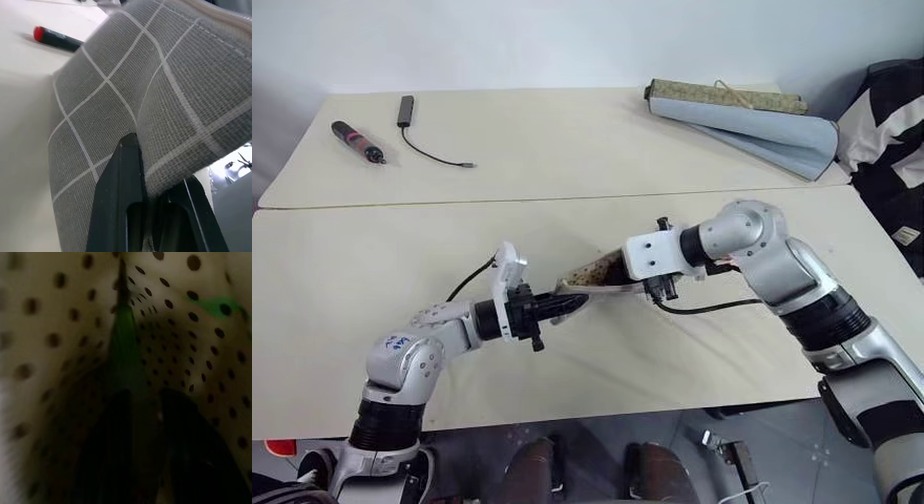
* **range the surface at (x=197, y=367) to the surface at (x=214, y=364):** 1.5 centimeters
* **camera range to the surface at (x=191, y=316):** 8.2 centimeters
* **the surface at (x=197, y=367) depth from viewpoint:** 9.8 centimeters
